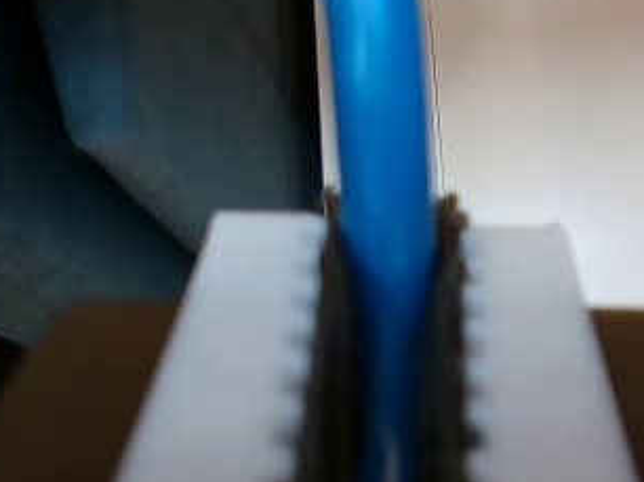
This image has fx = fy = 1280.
What is the depth value of the spot at pixel (461, 24)? Use cm. 196 cm
Report the point-to-point distance between the spot at pixel (47, 207) and the spot at pixel (167, 139). Use cm. 16 cm
How far is the spot at pixel (217, 34) from where the picture was taken? Use cm. 143 cm
Range to the spot at pixel (47, 207)? Use cm. 111 cm
